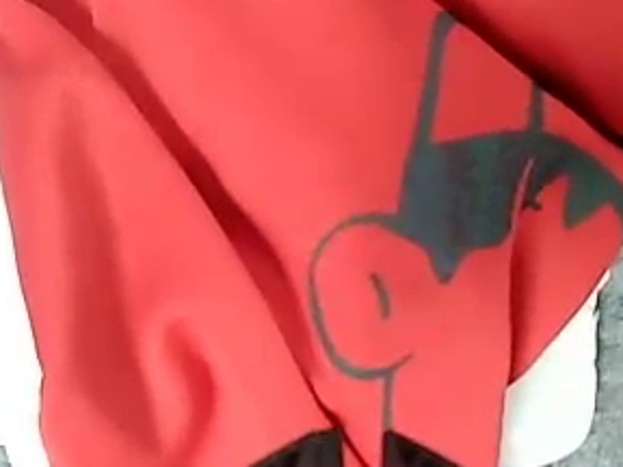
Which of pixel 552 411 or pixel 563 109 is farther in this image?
pixel 552 411

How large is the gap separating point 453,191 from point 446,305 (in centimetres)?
2.0

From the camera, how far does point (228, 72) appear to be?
168 millimetres

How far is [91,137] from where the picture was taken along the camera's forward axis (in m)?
0.168

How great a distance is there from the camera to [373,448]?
0.562 feet

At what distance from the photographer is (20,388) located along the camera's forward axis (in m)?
0.202

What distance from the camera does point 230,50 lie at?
0.551 feet

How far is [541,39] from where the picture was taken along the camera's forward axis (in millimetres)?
176

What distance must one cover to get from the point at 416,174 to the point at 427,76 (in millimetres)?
17

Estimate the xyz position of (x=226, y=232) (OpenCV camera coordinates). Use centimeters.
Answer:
(-1.4, 0.0, 16.8)

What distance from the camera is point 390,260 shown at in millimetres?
164

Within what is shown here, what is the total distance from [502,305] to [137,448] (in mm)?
67

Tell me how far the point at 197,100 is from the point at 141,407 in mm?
53

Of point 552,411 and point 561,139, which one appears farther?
point 552,411

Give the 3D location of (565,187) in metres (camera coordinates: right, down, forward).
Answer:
(0.047, -0.009, 0.177)

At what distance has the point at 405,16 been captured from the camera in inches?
6.65

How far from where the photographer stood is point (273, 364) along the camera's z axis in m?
0.166

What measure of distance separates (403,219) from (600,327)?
0.090 metres

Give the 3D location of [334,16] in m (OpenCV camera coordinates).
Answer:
(0.004, -0.036, 0.167)

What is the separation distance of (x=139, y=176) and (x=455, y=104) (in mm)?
54

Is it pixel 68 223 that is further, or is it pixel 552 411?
pixel 552 411
